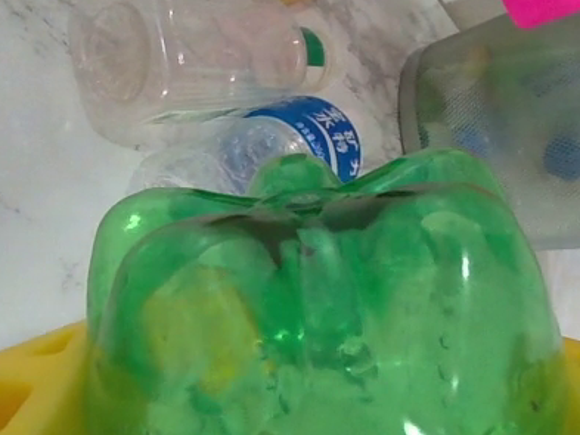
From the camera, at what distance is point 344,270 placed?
0.214ft

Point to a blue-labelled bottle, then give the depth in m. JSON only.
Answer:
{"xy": [292, 130], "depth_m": 0.282}

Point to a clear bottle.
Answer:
[189,49]

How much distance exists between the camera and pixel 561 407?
73 mm

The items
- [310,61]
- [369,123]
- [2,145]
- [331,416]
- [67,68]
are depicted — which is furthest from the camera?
[369,123]

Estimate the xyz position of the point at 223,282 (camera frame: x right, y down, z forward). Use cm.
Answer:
(-0.7, 0.7, 6.3)

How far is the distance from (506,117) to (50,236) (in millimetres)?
339

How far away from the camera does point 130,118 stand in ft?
0.830

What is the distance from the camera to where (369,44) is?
47.7 cm

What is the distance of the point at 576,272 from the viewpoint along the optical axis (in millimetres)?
721

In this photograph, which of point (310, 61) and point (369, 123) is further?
point (369, 123)

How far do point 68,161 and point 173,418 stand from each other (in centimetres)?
20.9

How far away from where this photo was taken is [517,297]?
7.2 cm

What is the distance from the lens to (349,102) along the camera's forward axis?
0.437 metres

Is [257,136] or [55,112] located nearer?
[55,112]

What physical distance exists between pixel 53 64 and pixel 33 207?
63 millimetres

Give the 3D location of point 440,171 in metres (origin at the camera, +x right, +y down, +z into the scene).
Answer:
(0.021, -0.006, 0.078)

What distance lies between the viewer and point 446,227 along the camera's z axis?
0.072m
